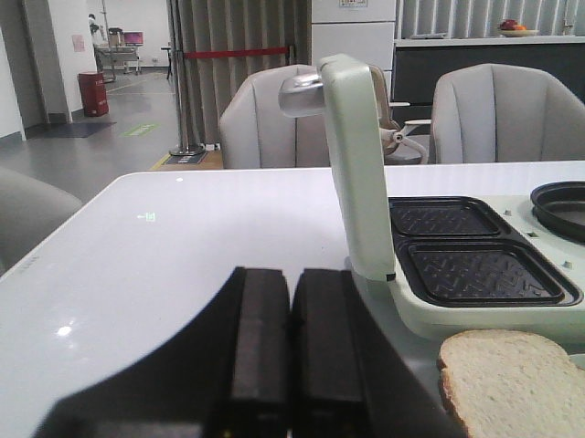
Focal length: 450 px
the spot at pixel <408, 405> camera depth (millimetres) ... 70
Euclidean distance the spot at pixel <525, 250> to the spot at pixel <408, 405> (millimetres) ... 434
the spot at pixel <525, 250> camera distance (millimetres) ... 448
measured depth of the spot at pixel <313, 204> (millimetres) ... 742
